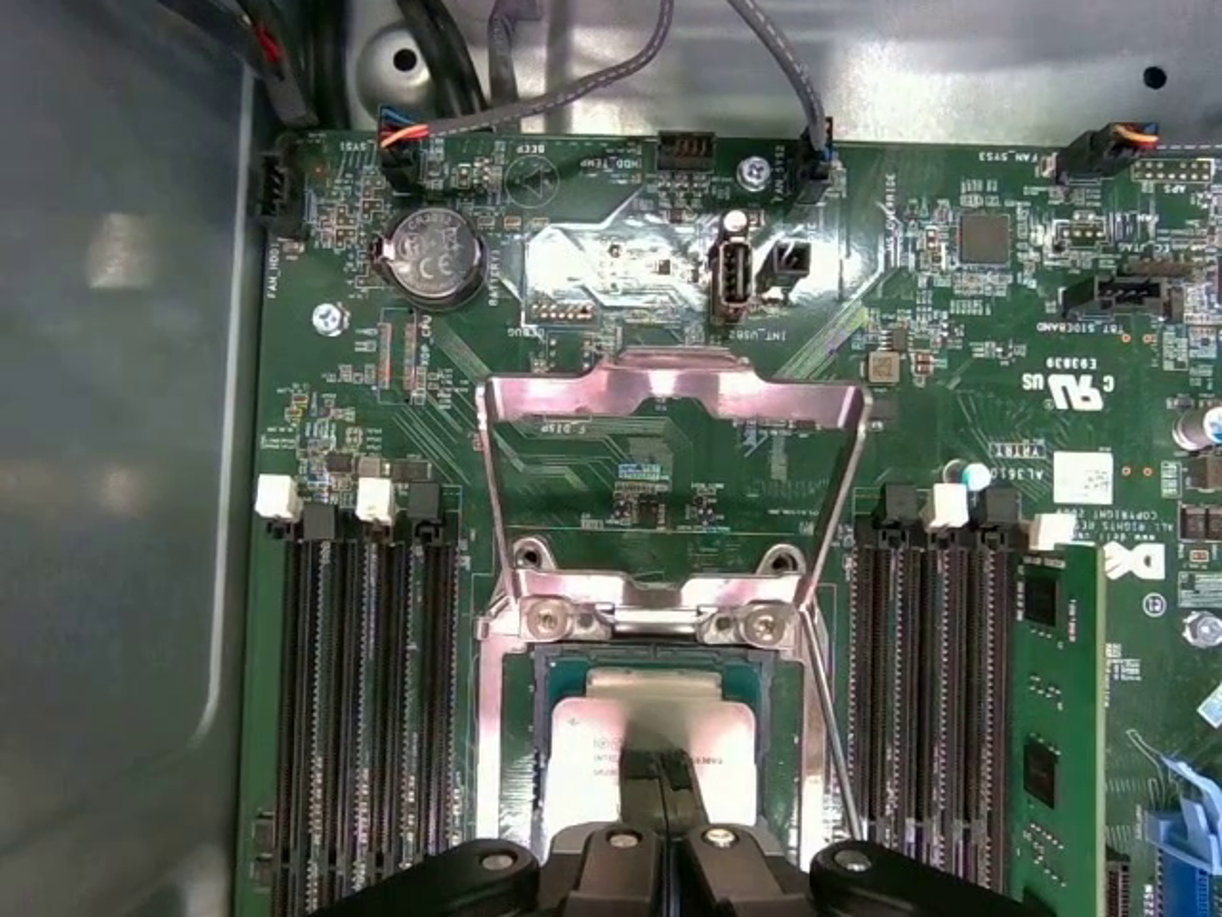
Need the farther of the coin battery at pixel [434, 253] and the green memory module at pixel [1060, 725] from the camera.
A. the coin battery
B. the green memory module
A
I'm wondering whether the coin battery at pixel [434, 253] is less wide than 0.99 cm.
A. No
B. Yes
A
